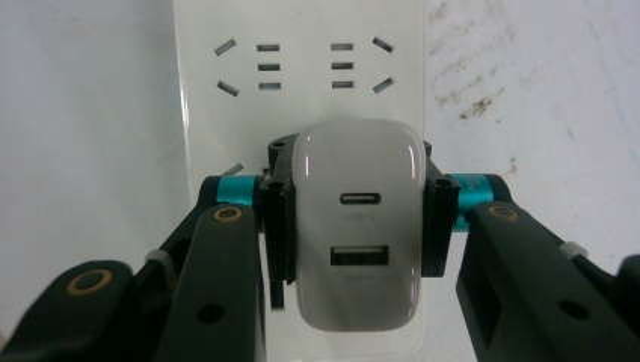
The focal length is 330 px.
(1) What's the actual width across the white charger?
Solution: about 32 millimetres
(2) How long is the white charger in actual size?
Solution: about 56 millimetres
